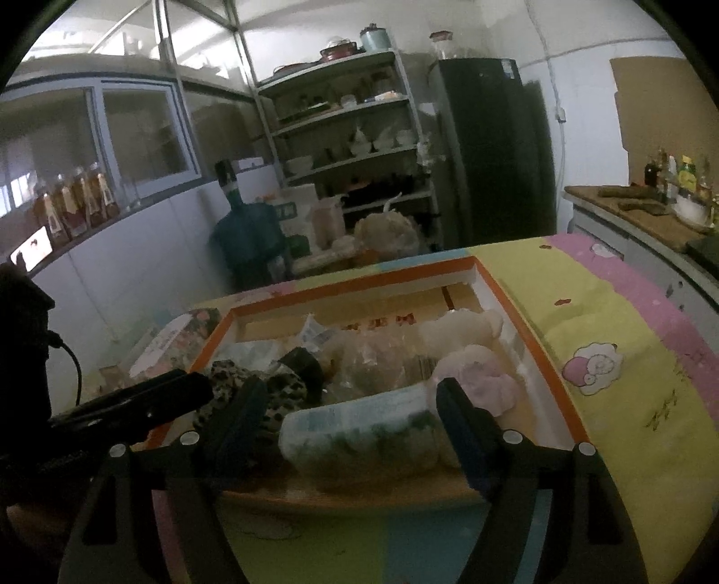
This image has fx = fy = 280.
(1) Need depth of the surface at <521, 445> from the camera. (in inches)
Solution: 2.6
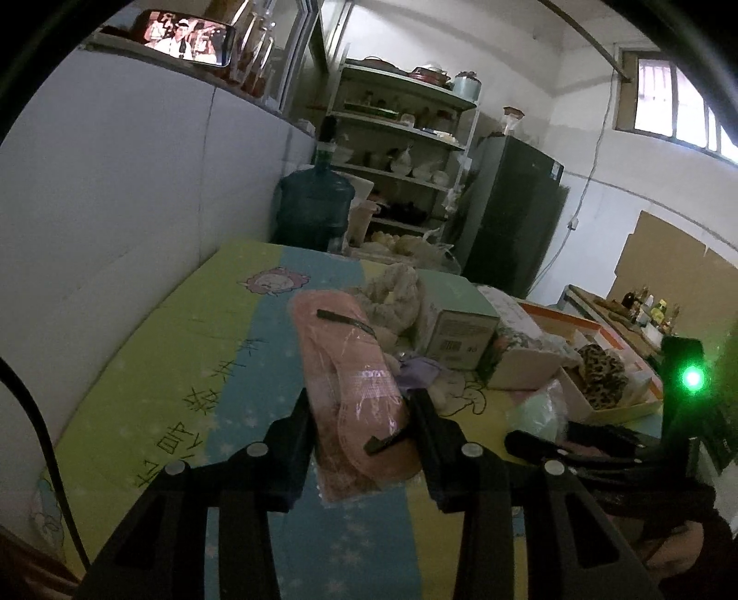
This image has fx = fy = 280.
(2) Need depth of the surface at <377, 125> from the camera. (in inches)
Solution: 62.6
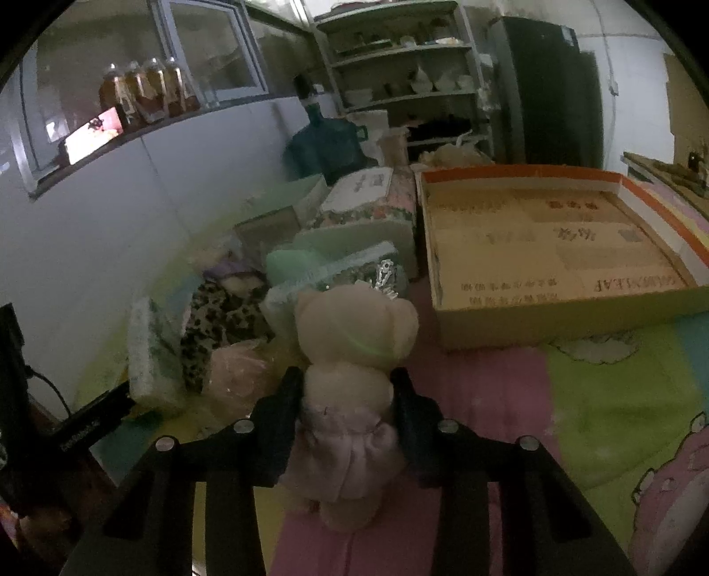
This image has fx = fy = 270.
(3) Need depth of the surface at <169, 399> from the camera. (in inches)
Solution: 5.5
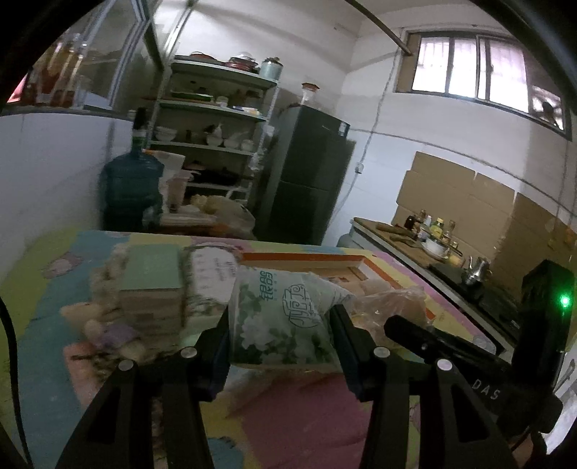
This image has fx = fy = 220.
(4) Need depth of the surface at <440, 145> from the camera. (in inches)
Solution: 48.8
